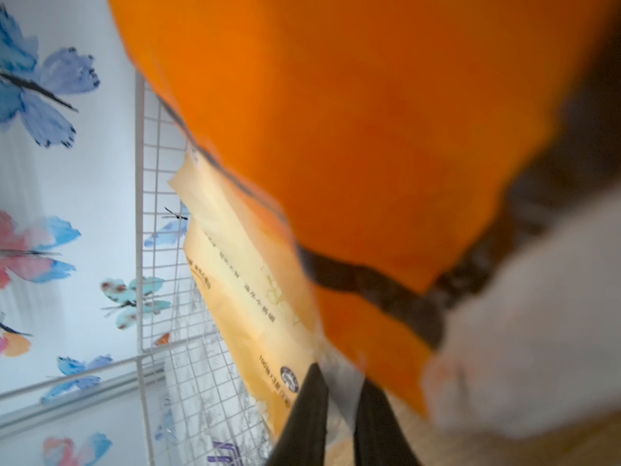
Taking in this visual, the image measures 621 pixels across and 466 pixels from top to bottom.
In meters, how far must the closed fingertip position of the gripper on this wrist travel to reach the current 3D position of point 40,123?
0.379

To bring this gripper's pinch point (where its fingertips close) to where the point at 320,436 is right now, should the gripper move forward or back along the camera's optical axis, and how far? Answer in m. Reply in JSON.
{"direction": "back", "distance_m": 0.032}

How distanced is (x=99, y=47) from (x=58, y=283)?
1.085 ft

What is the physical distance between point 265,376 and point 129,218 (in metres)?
0.386

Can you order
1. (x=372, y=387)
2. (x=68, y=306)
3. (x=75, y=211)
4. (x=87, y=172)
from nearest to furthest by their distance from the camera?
(x=372, y=387)
(x=87, y=172)
(x=75, y=211)
(x=68, y=306)

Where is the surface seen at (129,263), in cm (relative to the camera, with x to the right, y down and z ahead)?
(-29.7, 4.7, 45.9)

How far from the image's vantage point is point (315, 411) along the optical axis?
0.070 metres

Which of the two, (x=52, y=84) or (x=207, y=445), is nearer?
(x=52, y=84)

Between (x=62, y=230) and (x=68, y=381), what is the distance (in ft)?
1.220

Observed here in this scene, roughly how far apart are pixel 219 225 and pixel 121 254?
0.419 m

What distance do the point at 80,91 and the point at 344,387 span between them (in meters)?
0.367

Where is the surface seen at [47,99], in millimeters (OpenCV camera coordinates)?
(-259, -123, 281)

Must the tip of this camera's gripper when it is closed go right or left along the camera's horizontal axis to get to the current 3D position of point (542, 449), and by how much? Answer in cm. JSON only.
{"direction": "right", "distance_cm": 5.5}

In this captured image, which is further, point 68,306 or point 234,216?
point 68,306

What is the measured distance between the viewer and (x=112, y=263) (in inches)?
17.53

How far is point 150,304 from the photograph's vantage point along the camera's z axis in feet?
1.795

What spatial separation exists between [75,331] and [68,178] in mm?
304

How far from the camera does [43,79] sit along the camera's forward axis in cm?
27.1

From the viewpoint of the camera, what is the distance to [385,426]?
2.49 inches

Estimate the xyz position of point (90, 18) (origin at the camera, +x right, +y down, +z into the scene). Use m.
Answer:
(-0.199, -0.183, 0.255)

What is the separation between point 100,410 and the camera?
0.612m

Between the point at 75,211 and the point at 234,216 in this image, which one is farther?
the point at 75,211

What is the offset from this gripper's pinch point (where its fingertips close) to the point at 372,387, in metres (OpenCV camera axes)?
(0.010, -0.007, -0.017)

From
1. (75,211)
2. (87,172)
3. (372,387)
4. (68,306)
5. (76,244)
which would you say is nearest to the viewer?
(372,387)

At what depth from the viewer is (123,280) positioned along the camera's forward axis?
477 mm

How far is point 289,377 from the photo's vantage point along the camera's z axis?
106 millimetres

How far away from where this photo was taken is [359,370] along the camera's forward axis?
0.084 metres
